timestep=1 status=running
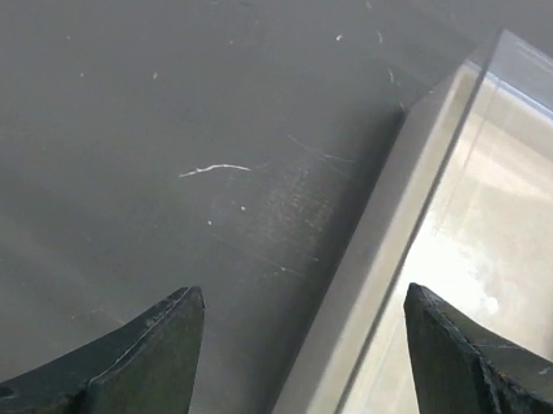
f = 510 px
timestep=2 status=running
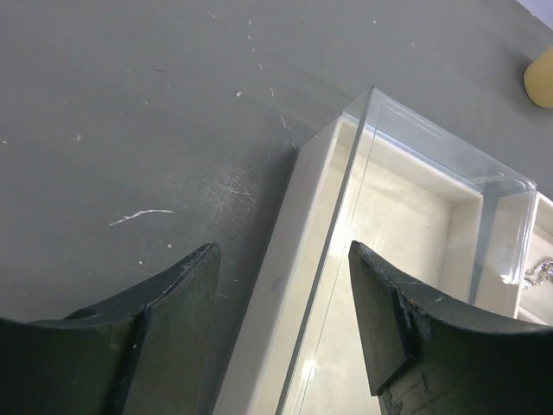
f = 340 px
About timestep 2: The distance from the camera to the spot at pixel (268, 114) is 27.8 cm.
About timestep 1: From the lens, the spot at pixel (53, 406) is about 6.5 cm away.
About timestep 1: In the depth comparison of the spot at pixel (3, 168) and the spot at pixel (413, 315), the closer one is the spot at pixel (413, 315).
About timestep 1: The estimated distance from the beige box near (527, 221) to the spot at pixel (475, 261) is 4.2 cm.
